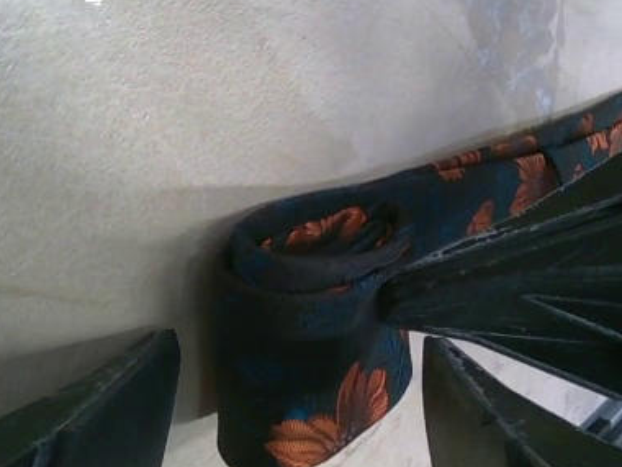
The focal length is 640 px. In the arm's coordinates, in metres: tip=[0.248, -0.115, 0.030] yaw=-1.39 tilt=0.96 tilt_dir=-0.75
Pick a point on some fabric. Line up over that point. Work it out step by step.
Fabric: pixel (311, 367)
Where the gripper would land: (296, 346)
Error right in the image: about 0.001 m
Error up in the image: about -0.004 m
Image right, in the arm's axes = (cos(yaw), sin(yaw)) = (cos(-1.39), sin(-1.39)) = (0.180, -0.984)
Image up, in the arm's axes = (-sin(yaw), cos(yaw)) = (0.984, 0.180)
Move = error right * image right + error up * image up = 0.001 * (0.180, -0.984) + (-0.004) * (0.984, 0.180) = (-0.004, -0.002) m
Target = tip + move = (0.248, -0.115) + (-0.004, -0.002) = (0.244, -0.117) m
Distance to move = sqrt((-0.004)^2 + (-0.002)^2) = 0.004 m
Lined up already (within 0.02 m)? 0.004 < 0.02, so yes
